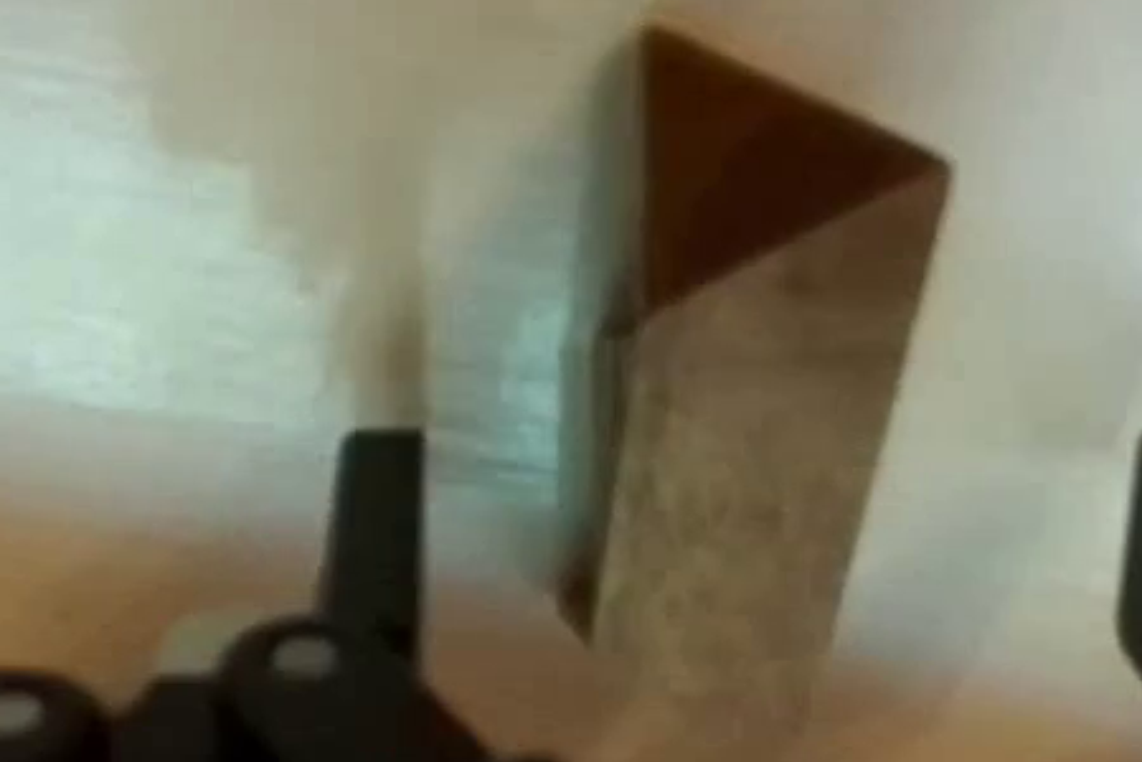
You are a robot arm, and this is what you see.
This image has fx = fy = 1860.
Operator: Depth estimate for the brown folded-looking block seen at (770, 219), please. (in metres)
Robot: Approximately 0.138 metres
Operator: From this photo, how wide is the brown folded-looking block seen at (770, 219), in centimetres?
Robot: Approximately 2.3 centimetres
